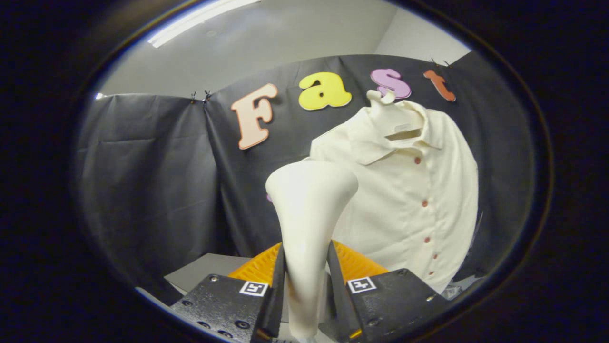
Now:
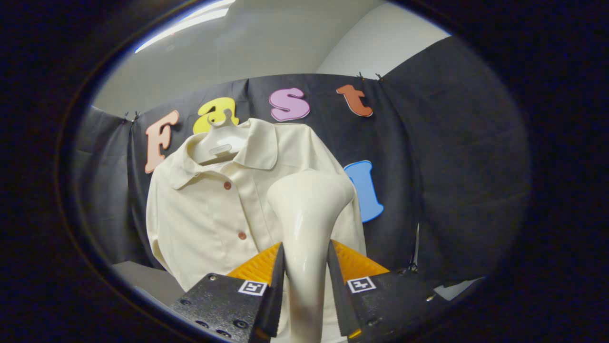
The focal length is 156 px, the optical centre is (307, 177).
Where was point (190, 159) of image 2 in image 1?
[381, 135]
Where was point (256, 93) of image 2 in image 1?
[354, 70]
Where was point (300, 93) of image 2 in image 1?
[397, 74]
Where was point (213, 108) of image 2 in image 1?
[317, 82]
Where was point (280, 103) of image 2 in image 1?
[384, 82]
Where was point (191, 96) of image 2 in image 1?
[278, 72]
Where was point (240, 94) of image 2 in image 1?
[339, 70]
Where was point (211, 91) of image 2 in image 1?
[303, 66]
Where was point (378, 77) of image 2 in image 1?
[446, 64]
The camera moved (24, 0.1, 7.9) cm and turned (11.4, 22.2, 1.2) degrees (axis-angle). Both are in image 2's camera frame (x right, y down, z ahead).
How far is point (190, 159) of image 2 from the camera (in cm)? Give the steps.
Same point in image 1: (381, 135)
Lens distortion: too large to triangulate
Depth by eye ≈ 22.7 cm
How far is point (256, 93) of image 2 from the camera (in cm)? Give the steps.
Same point in image 1: (354, 70)
Lens distortion: too large to triangulate
Depth by eye ≈ 67.2 cm
